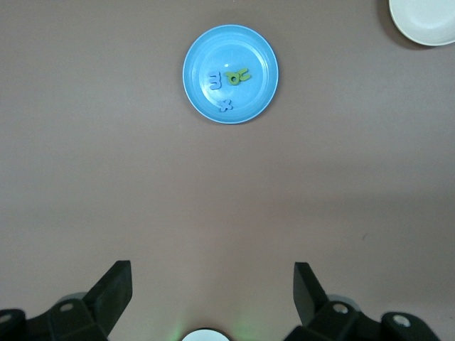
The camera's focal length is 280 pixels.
The blue plate located at (229,65) width? Round it.
Answer:
20 centimetres
